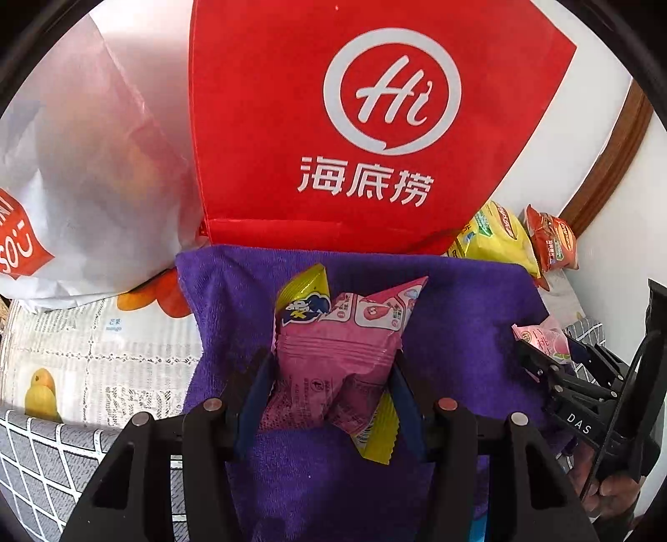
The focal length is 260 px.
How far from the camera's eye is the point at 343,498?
0.116 m

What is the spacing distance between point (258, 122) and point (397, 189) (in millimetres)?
104

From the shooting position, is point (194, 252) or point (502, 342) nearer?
point (194, 252)

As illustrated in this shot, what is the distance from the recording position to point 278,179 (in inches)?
5.90

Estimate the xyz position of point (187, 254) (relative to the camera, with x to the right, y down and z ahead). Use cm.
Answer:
(-9.9, -2.5, 15.8)

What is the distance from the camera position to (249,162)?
5.31 inches

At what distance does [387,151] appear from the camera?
0.465 feet

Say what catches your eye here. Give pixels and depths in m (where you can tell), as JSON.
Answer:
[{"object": "red paper bag", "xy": [334, 125], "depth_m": 0.124}, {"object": "purple towel", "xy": [259, 300], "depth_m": 0.166}, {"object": "white plastic bag", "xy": [84, 167]}]

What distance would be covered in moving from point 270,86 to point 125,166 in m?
0.099

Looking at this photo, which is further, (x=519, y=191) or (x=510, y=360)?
(x=519, y=191)

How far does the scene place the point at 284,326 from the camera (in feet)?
0.385

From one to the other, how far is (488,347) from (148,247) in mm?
304

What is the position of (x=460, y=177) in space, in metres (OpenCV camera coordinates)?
(0.098, -0.084, 0.160)

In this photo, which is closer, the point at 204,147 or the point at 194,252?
the point at 204,147

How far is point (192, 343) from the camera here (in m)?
0.163

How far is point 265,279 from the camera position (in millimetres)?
170

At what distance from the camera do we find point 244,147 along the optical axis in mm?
126

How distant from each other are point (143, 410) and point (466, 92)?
28.9 cm
